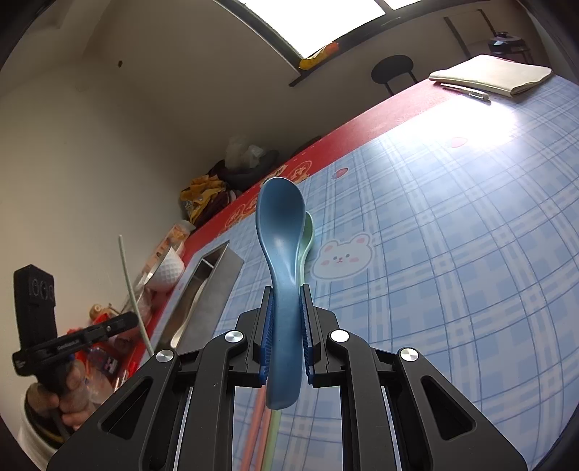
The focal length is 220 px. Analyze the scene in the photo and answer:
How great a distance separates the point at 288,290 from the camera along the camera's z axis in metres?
0.112

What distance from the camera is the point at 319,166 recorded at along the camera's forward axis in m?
0.403

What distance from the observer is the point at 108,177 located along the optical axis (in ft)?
2.682

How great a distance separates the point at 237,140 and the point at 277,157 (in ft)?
0.792

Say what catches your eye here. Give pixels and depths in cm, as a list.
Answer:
- blue spoon (280, 254): 12.9 cm

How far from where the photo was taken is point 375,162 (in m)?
0.268

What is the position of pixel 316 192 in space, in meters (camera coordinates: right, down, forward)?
(0.046, -0.072, 0.330)

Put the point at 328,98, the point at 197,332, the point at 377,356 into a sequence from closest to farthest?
the point at 377,356 < the point at 197,332 < the point at 328,98

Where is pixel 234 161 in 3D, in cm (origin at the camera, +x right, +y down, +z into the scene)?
(-27.9, -43.2, 114.4)

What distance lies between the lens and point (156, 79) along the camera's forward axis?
3.322ft

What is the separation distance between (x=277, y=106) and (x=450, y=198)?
3.935ft

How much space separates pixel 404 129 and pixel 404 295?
10.43 inches

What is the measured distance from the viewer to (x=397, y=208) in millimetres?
187

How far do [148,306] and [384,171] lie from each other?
0.643 meters

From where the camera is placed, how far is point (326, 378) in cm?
6.1

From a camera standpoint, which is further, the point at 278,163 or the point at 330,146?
the point at 278,163

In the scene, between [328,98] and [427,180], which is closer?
[427,180]

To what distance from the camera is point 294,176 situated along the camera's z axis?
459 millimetres
